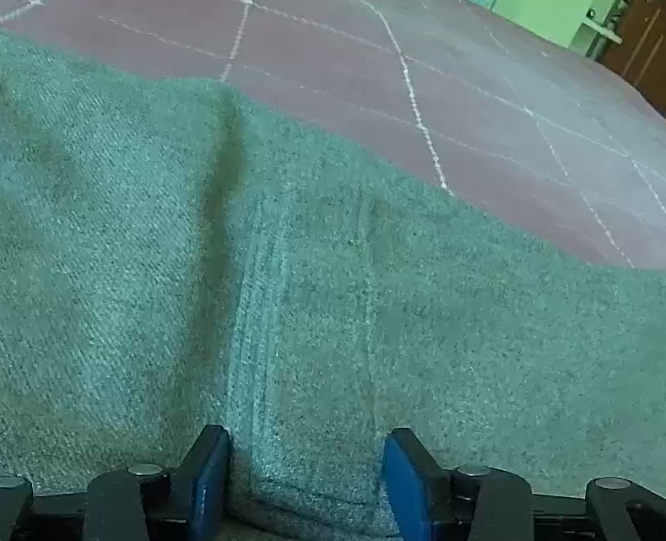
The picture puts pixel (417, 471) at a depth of 117 millimeters.
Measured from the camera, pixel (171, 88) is 275 millimeters away.
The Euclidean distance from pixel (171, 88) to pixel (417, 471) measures 218 millimeters.
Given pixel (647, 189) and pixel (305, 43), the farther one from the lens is pixel (647, 189).
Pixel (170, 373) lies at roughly 160 millimeters from the camera.
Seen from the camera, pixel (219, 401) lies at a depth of 162 millimeters.
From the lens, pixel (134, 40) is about 397 millimeters away.
